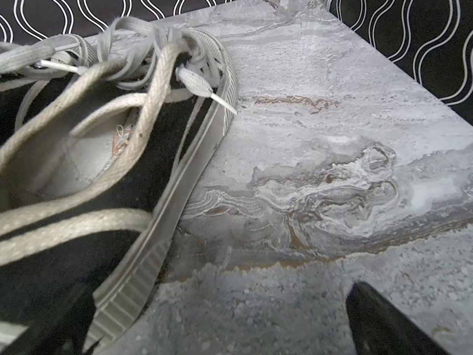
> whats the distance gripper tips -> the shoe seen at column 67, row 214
approx 2.7 inches
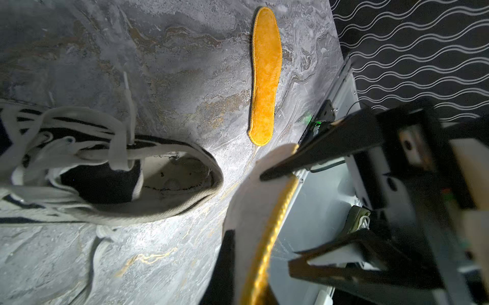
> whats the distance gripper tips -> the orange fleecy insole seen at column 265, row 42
approx 12.3 inches
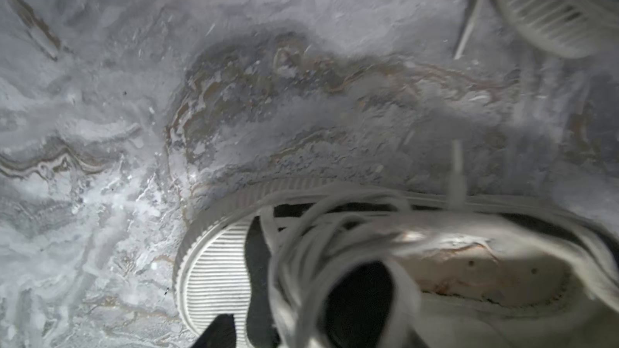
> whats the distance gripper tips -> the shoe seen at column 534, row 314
approx 5.4 inches
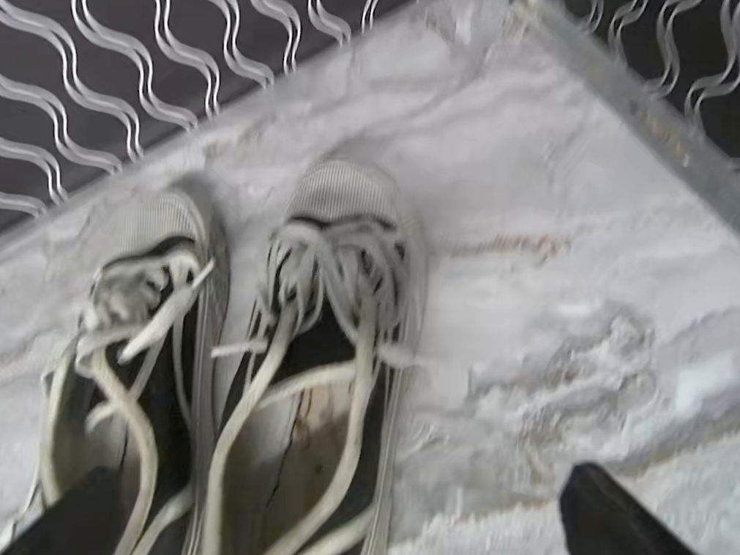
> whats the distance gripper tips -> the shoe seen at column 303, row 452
approx 7.0 inches
